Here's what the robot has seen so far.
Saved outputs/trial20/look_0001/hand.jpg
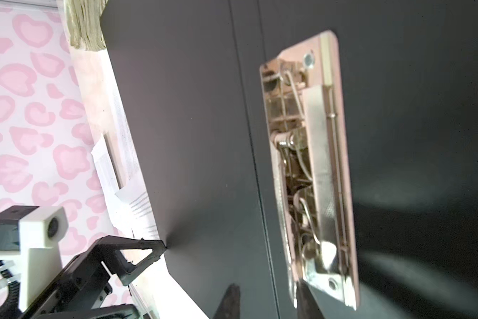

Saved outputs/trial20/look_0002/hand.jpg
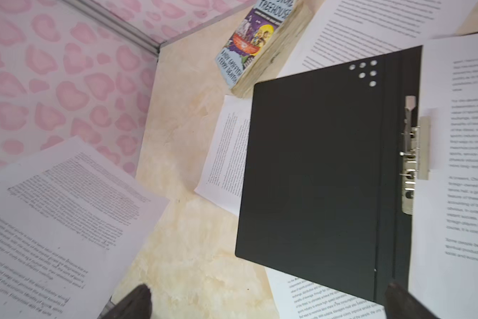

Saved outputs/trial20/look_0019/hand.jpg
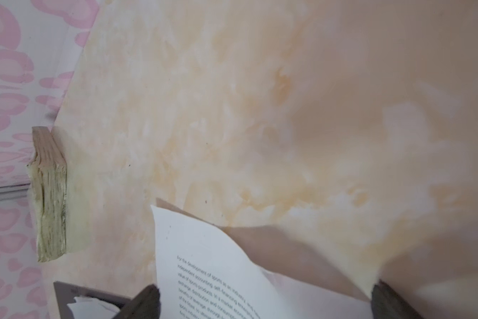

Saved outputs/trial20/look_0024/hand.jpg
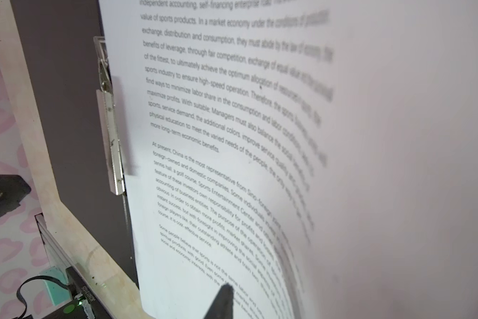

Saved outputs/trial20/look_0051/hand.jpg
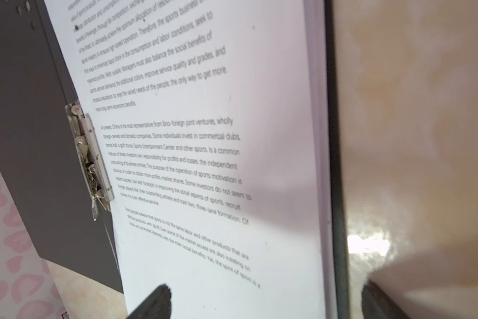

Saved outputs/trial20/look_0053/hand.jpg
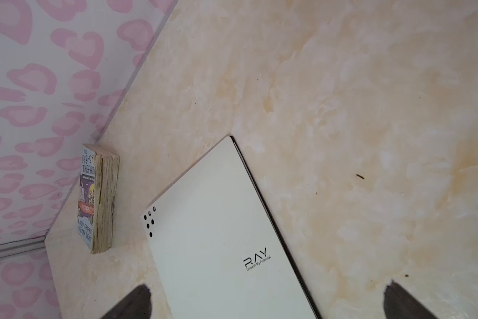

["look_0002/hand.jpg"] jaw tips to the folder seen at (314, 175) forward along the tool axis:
25.5 cm.
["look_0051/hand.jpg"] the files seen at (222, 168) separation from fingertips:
5.6 cm.
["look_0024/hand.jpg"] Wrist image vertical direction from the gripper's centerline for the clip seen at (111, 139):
Up.
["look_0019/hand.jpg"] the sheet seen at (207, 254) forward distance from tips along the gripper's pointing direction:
4.8 cm.
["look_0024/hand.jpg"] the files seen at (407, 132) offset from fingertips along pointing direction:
0.5 cm.
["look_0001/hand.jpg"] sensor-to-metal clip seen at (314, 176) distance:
9.4 cm.
